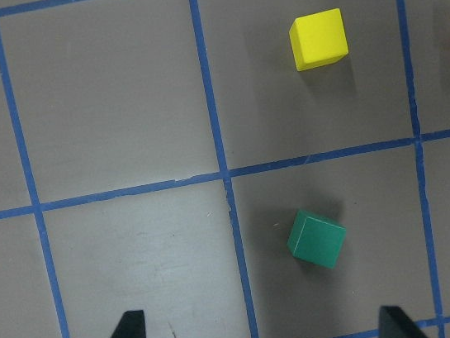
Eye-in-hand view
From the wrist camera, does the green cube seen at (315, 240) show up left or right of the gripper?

right

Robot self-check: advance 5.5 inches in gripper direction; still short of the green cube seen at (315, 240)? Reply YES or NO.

YES

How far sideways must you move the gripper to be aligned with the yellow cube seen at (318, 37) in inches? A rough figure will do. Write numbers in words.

right: three inches

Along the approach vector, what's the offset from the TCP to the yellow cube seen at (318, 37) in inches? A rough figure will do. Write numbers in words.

eleven inches

